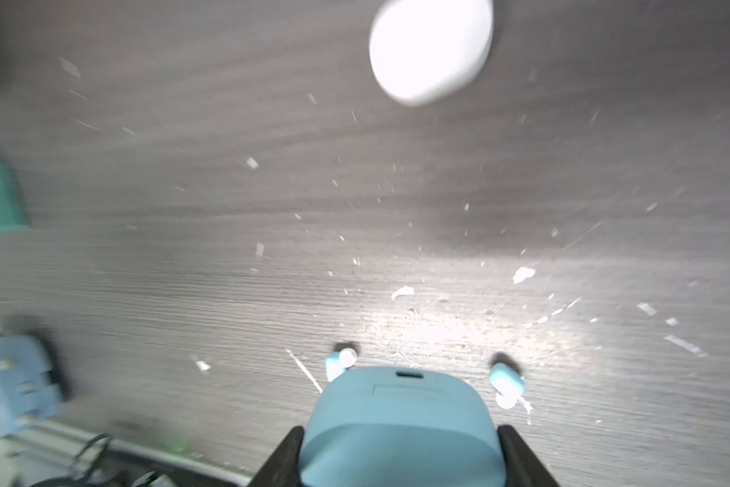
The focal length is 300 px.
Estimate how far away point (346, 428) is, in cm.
8.2
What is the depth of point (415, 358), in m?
0.207
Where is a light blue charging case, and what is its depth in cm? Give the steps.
Position in the image: (401, 457)
Opposite edges: (304, 436), (502, 456)
Size in pixels = sqrt((502 - 304)**2 + (456 - 436)**2) = 199 px
True size ~ 5.7 cm
Distance from the camera = focal length * true size / size in pixels = 300 * 5.7 / 199 = 8.6 cm
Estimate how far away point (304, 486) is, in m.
0.085
